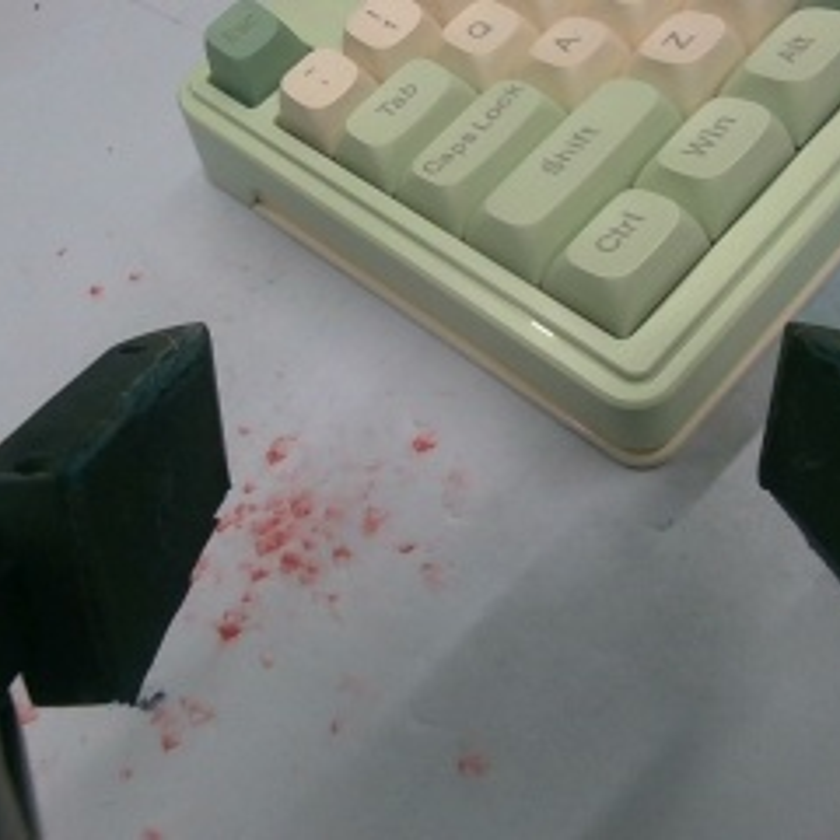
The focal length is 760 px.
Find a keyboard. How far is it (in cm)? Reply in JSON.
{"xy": [593, 173], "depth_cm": 12.8}
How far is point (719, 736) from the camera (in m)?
0.111
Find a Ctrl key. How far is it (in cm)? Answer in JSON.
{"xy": [638, 250], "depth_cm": 11.9}
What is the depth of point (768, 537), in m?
0.122
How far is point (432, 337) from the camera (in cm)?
16.0
